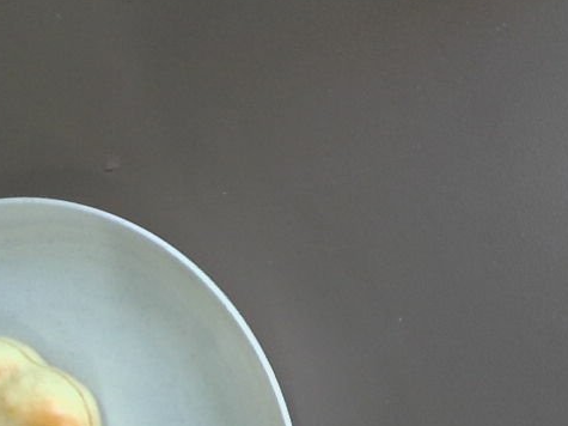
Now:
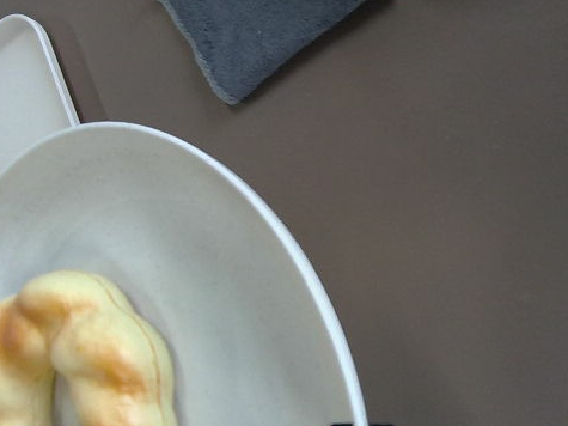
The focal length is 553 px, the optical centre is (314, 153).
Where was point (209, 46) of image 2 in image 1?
out of view
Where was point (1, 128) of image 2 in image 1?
out of view
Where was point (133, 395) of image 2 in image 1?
moved
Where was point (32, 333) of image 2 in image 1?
moved
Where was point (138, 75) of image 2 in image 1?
out of view
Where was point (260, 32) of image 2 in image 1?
out of view
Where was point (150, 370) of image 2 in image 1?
moved
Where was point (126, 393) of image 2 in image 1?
moved
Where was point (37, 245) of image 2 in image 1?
out of view
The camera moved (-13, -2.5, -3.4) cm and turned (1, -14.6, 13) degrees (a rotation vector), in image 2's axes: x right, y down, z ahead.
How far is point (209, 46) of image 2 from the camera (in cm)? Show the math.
Same point in image 1: out of view, so can't triangulate
Estimated depth ~ 34.4 cm
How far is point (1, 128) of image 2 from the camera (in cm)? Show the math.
Same point in image 1: out of view, so can't triangulate
Estimated depth ~ 42.1 cm
